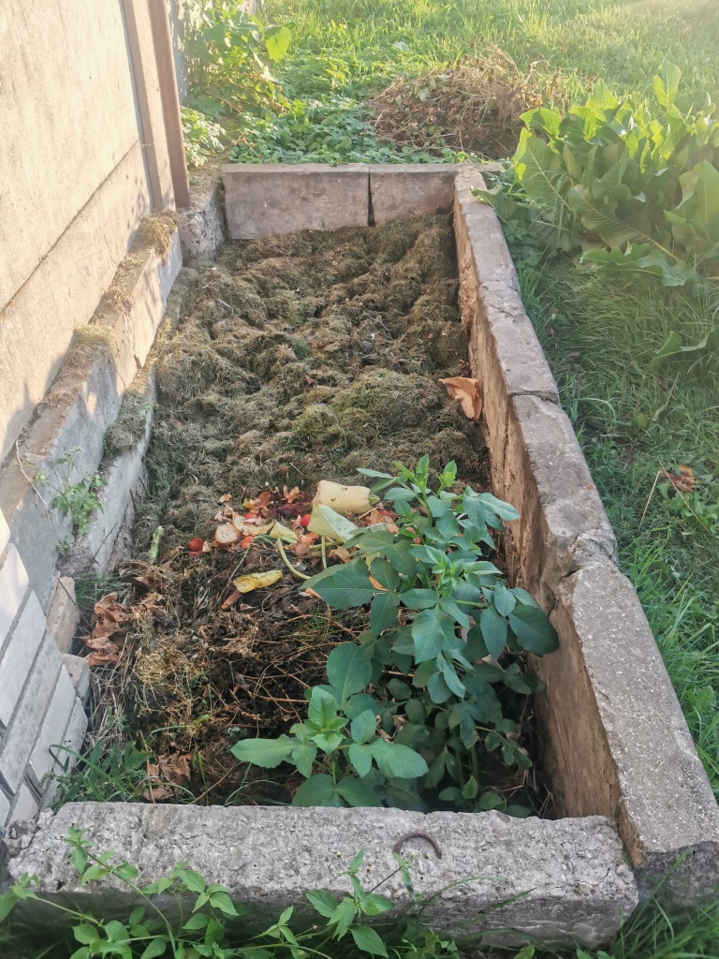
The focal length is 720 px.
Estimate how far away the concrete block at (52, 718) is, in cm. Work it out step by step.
Edge pixels: (70, 679), (36, 776)
Physical size ≈ 24.4 cm
Size in pixels = √((70 − 36)² + (776 − 679)²) = 103 px
Distance from the camera = focal length × physical size ÷ size in pixels = 720 × 24.4 ÷ 103 = 170.6 cm
